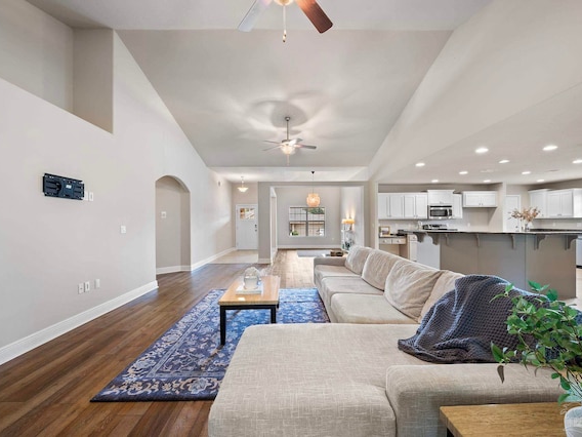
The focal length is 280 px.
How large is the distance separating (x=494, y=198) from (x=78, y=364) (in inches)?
385

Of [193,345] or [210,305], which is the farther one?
[210,305]

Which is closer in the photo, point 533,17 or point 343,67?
point 533,17

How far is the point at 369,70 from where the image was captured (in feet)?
15.1

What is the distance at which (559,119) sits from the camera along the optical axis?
289 centimetres

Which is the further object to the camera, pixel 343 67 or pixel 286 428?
pixel 343 67

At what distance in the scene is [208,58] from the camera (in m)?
4.35

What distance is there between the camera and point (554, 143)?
3.76 meters

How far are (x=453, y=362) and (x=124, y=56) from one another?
212 inches

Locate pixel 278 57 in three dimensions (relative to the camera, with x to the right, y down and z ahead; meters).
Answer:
(-0.20, -2.50, 4.33)

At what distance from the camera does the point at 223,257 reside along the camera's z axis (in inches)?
356

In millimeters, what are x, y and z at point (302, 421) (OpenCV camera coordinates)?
(49, 835, 1144)

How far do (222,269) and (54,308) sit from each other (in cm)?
399

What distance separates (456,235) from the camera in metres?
4.71

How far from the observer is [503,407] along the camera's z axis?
100cm

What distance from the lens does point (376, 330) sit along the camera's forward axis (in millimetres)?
1941

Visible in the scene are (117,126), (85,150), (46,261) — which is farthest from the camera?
(117,126)

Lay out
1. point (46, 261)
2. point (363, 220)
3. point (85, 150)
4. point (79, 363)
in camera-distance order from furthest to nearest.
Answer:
1. point (363, 220)
2. point (85, 150)
3. point (46, 261)
4. point (79, 363)

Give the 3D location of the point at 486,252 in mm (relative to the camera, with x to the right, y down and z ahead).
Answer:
(3258, 574, 4641)

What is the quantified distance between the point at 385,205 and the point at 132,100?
6.69 metres

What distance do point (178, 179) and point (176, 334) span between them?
3943mm

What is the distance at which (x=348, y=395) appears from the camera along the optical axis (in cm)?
121

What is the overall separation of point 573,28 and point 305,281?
15.4 ft
